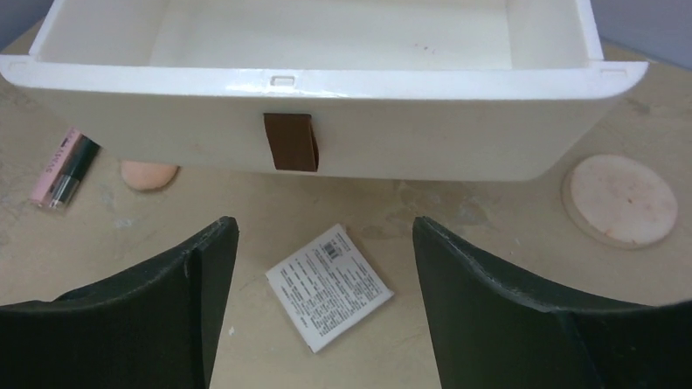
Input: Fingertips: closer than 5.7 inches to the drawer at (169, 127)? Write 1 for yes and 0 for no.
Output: 1
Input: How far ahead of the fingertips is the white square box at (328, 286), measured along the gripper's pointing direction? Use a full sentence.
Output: In the pointing direction, the distance still to close between the jaws and the white square box at (328, 286) is 2.1 inches.
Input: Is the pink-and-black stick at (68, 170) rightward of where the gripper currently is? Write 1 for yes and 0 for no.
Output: 0
